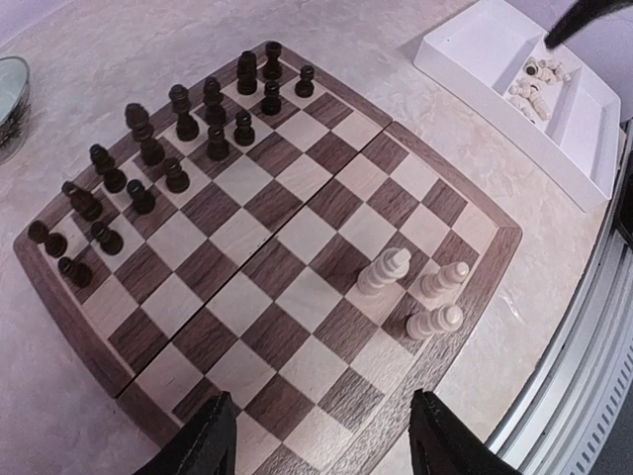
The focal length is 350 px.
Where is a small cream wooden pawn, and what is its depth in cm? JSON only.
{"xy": [390, 266], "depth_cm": 17.4}
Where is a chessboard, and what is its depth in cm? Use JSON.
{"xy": [229, 292], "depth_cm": 20.4}
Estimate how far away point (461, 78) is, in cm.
31.4
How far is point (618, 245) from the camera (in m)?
0.303
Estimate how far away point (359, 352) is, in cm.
20.3
